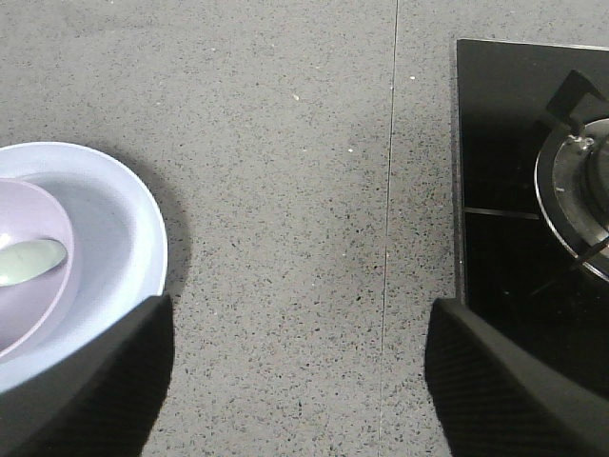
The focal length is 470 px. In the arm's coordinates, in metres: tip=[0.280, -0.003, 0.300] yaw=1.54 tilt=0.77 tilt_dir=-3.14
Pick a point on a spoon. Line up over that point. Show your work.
Spoon: pixel (26, 259)
Going straight down, the gripper lands at: (307, 386)
Offset right in the picture ≈ -0.201 m
Offset up in the picture ≈ 0.082 m
Picture right, in the arm's axes = (cos(yaw), sin(yaw)) = (cos(1.54), sin(1.54)) = (0.031, 1.000)
Picture up, in the arm's axes = (-sin(yaw), cos(yaw)) = (-1.000, 0.031)
Move = offset right · picture right + offset up · picture up = -0.201 · (0.031, 1.000) + 0.082 · (-1.000, 0.031) = (-0.088, -0.198) m
Target = tip + move = (0.280, -0.003) + (-0.088, -0.198) = (0.192, -0.201) m
Length of the move = √((-0.088)² + (-0.198)²) = 0.217 m
Lined up to begin with (within 0.02 m)? 0.217 ≥ 0.02, so no
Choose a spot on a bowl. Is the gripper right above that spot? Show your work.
Bowl: pixel (34, 305)
Going straight down, the gripper lands at: (307, 386)
Offset right in the picture ≈ -0.200 m
Offset up in the picture ≈ 0.054 m
Picture right, in the arm's axes = (cos(yaw), sin(yaw)) = (cos(1.54), sin(1.54)) = (0.031, 1.000)
Picture up, in the arm's axes = (-sin(yaw), cos(yaw)) = (-1.000, 0.031)
Move = offset right · picture right + offset up · picture up = -0.200 · (0.031, 1.000) + 0.054 · (-1.000, 0.031) = (-0.060, -0.198) m
Target = tip + move = (0.280, -0.003) + (-0.060, -0.198) = (0.220, -0.201) m
Length of the move = √((-0.060)² + (-0.198)²) = 0.207 m
Lined up (within 0.02 m)? 0.207 ≥ 0.02, so no
